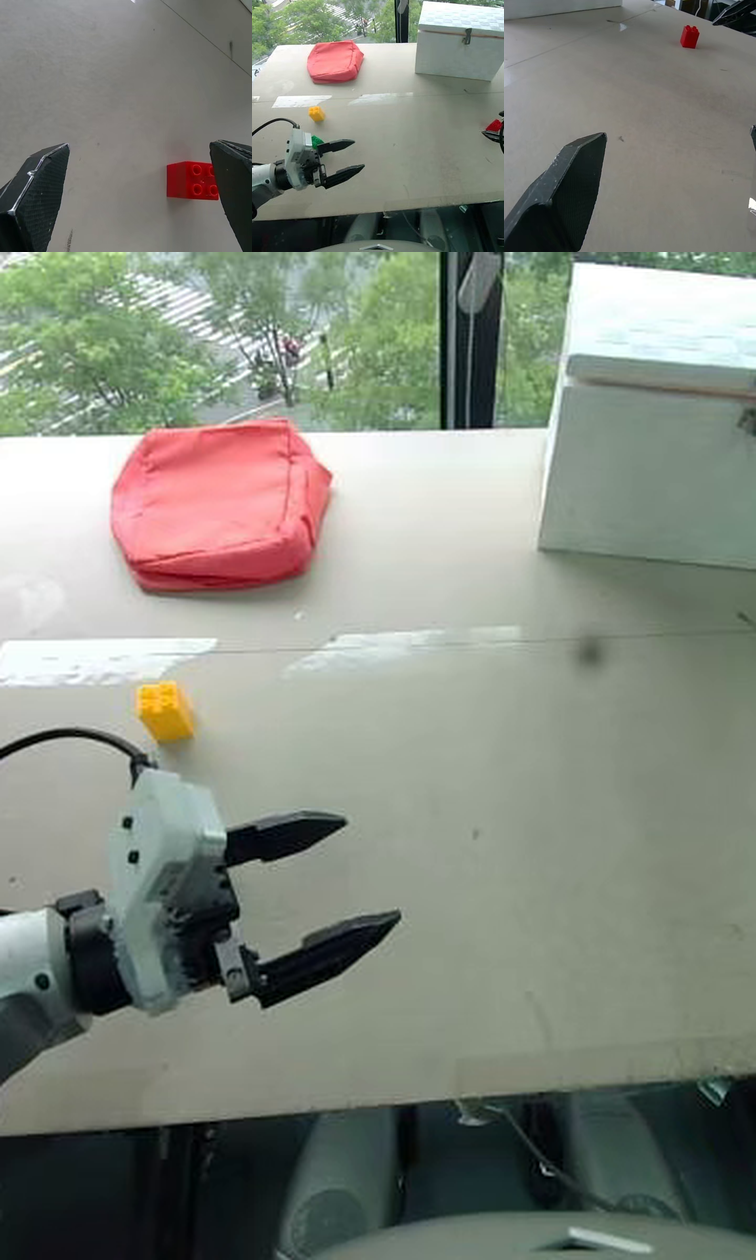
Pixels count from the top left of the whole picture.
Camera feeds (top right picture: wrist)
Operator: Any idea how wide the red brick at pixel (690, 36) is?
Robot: 3.9 centimetres
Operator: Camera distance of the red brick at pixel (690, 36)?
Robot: 44.9 centimetres
